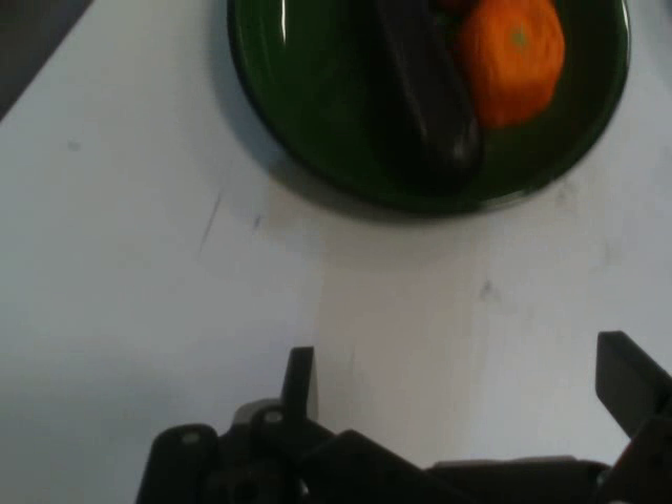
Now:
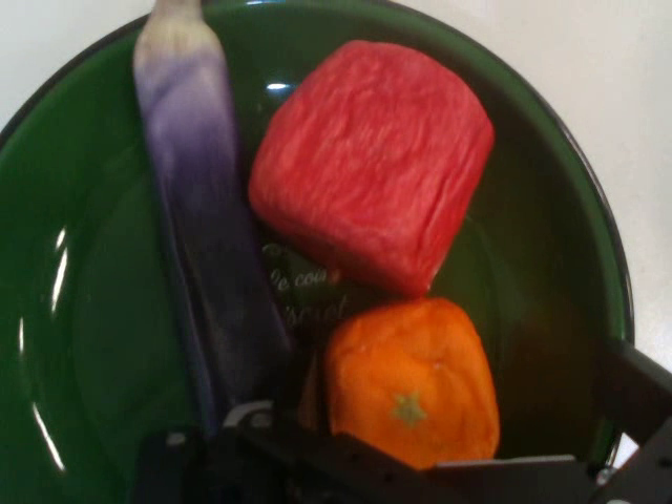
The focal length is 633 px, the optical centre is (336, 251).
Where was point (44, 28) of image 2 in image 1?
out of view
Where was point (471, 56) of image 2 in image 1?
out of view
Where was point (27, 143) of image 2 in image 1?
out of view
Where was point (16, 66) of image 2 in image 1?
out of view
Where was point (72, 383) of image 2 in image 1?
[294, 72]
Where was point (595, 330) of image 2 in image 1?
[609, 22]
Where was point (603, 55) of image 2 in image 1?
out of view
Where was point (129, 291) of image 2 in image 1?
[324, 17]
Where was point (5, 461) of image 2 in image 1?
[270, 99]
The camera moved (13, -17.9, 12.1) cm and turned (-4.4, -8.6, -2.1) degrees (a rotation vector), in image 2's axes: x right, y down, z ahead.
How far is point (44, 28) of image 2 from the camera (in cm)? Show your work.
Same point in image 1: out of view, so can't triangulate
Depth ≈ 25.1 cm
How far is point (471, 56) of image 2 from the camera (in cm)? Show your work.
Same point in image 1: out of view, so can't triangulate
Depth ≈ 21.6 cm
